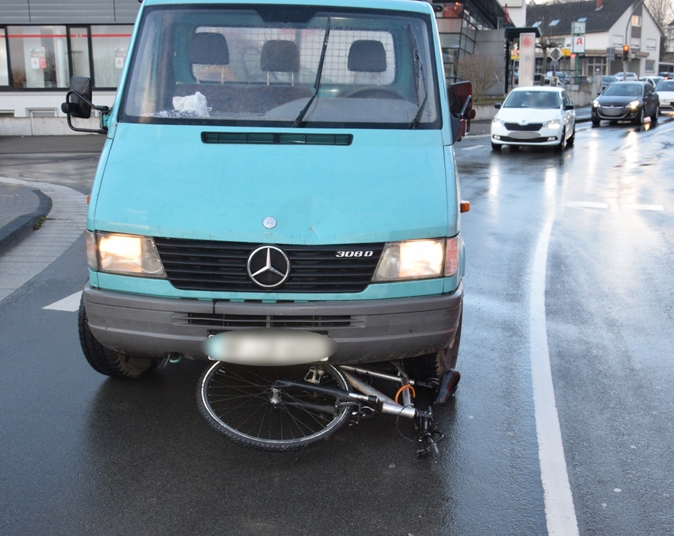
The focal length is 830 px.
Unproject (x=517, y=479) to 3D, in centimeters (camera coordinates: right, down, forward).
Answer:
(86, 100, 390)

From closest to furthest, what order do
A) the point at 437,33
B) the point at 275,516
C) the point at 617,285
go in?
the point at 275,516, the point at 437,33, the point at 617,285

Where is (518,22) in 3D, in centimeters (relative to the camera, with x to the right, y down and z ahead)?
(1538, -2078, 6994)

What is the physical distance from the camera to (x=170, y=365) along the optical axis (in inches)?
216

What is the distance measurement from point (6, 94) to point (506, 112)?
1890cm

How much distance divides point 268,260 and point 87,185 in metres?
12.2

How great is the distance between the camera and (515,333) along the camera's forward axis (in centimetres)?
623

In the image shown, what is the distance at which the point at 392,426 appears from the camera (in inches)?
177

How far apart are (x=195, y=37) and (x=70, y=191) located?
1007 cm

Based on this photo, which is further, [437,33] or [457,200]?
[437,33]

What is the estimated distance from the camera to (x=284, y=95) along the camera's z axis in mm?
4914

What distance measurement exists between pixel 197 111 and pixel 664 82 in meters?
44.8

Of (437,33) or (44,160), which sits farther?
(44,160)

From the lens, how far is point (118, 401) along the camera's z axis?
4848 millimetres

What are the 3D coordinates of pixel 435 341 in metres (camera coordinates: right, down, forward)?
(0.50, 0.37, 4.17)

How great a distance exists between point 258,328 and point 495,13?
5383 centimetres

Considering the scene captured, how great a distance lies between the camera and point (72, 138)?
1109 inches

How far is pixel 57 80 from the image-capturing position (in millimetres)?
31063

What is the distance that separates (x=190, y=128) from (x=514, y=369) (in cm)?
258

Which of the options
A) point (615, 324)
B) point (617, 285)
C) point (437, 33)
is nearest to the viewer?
point (437, 33)

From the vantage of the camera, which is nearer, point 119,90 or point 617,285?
point 119,90

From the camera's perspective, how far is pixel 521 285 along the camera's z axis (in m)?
7.75

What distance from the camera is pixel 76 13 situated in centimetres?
2997
